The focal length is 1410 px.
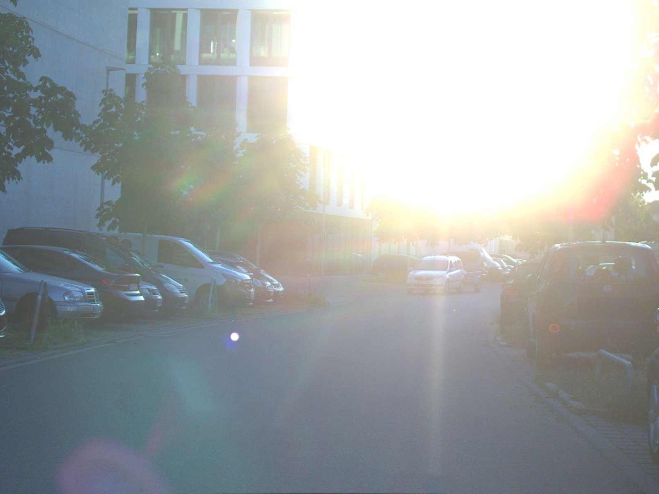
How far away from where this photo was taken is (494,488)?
872 cm

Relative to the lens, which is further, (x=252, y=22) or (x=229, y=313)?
(x=252, y=22)

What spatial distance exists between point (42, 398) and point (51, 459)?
3798 mm

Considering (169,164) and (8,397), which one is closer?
(8,397)

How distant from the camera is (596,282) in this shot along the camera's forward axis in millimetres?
16502

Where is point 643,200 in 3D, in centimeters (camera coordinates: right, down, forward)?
(512, -75, 2305)

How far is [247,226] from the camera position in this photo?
46.6 m

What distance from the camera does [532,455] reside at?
9997 millimetres

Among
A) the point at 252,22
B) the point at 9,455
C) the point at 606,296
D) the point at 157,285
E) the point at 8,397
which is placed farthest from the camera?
the point at 252,22

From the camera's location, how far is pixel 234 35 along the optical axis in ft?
240

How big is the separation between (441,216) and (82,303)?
48.7 metres

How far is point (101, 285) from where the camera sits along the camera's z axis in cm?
2352

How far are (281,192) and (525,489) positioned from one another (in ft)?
118

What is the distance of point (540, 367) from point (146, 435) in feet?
26.5

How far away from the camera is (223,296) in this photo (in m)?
34.9

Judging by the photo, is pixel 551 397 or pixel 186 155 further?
pixel 186 155

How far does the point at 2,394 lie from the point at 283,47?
198ft

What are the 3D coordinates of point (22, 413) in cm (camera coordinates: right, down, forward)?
(-264, 142, 1210)

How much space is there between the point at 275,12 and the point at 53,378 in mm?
58755

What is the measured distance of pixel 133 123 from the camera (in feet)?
110

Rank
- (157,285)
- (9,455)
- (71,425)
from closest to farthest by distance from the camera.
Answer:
1. (9,455)
2. (71,425)
3. (157,285)

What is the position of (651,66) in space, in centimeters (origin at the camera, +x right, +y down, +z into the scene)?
(274, -153, 1203)

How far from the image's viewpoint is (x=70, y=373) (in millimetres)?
16372
